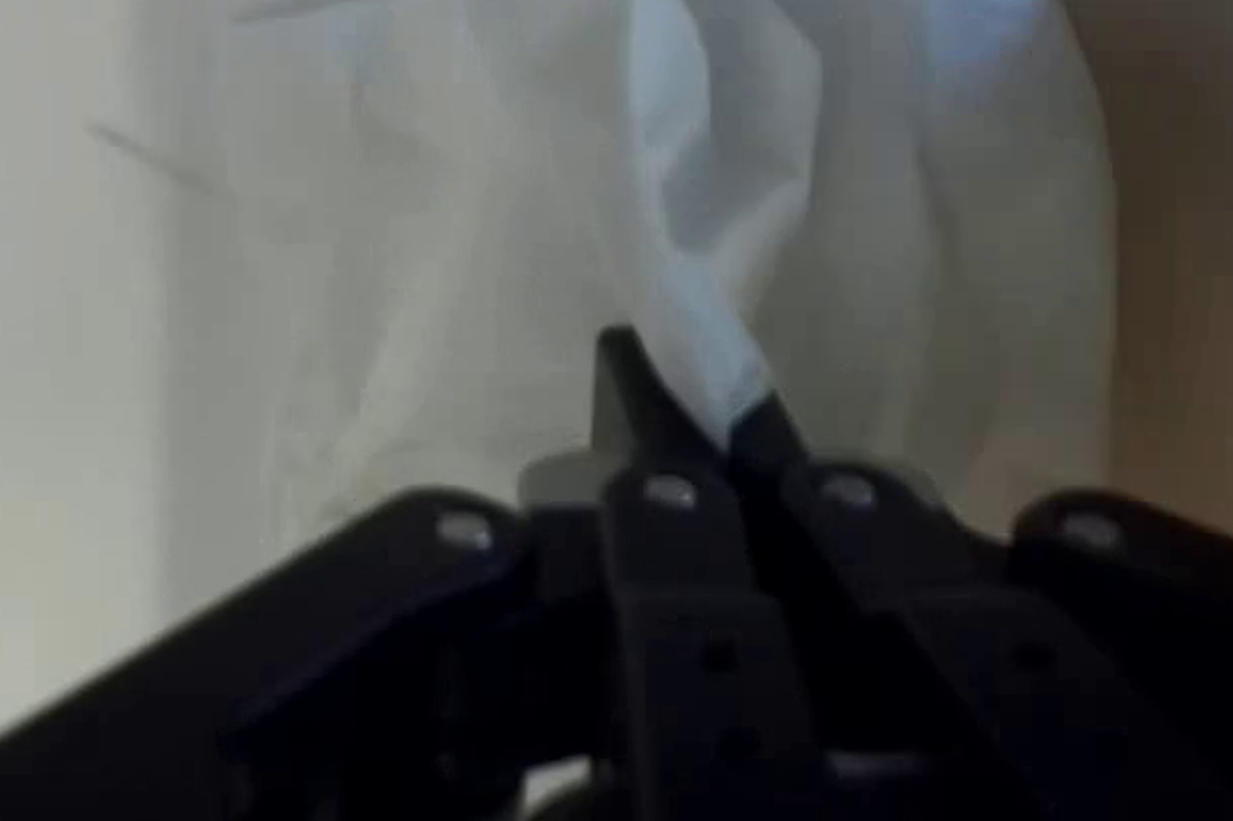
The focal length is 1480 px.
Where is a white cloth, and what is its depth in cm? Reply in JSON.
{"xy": [660, 192], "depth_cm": 16.2}
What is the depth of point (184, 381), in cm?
20.1
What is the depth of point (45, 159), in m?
0.191
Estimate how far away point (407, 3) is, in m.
0.185
